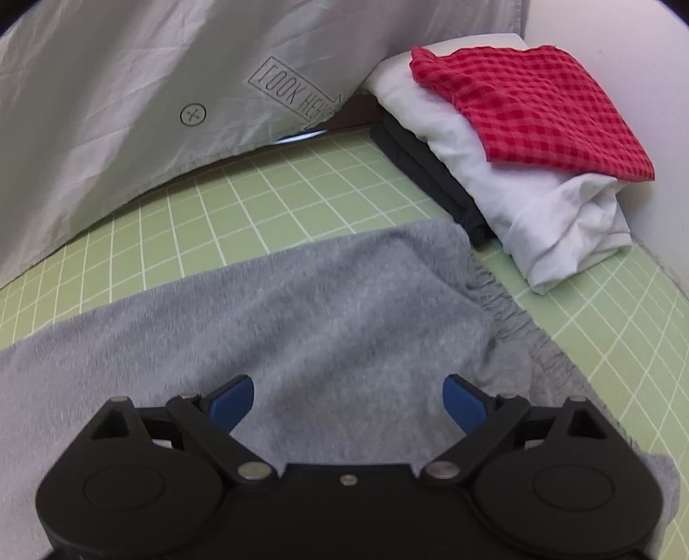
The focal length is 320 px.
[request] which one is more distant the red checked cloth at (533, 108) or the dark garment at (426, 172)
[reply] The dark garment.
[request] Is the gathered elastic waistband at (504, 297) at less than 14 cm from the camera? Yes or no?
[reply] No.
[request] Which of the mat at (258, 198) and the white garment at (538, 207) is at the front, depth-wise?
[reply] The white garment.
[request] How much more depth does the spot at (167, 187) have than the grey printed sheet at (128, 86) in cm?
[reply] Approximately 12.8 cm.
